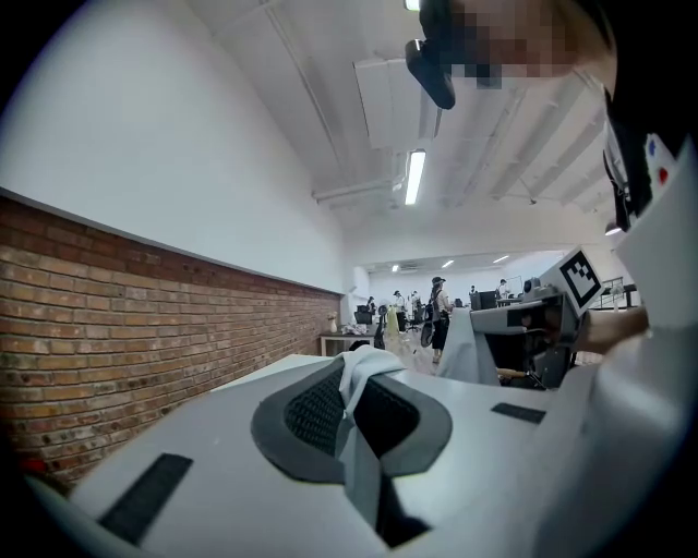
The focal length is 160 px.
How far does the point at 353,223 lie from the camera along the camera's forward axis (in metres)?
3.872

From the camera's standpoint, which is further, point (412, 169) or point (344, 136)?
point (412, 169)

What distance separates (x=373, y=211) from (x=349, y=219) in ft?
1.905

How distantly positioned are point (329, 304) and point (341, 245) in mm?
1426

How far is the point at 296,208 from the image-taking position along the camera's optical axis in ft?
5.764

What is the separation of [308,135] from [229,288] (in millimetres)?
1913

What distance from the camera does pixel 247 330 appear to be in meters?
1.123

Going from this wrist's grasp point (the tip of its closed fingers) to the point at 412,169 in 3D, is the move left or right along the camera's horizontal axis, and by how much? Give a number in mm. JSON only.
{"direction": "right", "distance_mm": 919}

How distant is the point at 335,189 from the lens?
7.109ft

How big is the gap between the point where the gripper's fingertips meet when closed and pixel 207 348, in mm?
1125

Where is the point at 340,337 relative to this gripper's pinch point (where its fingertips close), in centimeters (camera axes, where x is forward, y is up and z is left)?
(212.1, -75.4, 5.8)

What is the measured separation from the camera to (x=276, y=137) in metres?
1.314

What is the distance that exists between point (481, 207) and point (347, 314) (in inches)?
165.38

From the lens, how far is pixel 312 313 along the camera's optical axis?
229.7 cm

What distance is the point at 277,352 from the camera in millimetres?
1440

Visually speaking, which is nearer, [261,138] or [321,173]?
[261,138]

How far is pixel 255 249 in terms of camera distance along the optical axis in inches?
44.04

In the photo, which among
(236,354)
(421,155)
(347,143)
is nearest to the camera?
(236,354)

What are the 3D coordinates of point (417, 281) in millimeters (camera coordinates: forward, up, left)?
(5357, -65, -2489)

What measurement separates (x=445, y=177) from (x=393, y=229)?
1.573 meters

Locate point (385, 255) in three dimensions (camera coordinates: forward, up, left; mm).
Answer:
(3647, 553, -932)

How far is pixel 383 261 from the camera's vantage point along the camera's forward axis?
3.651 m

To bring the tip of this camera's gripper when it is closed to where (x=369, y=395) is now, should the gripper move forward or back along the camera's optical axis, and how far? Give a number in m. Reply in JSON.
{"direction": "back", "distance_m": 0.027}

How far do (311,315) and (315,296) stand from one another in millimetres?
320

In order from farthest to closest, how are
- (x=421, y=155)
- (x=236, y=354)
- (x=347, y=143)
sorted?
(x=347, y=143) > (x=421, y=155) > (x=236, y=354)

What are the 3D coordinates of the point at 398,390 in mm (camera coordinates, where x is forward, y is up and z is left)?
(71, -56, -27)

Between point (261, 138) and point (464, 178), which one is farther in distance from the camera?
point (464, 178)
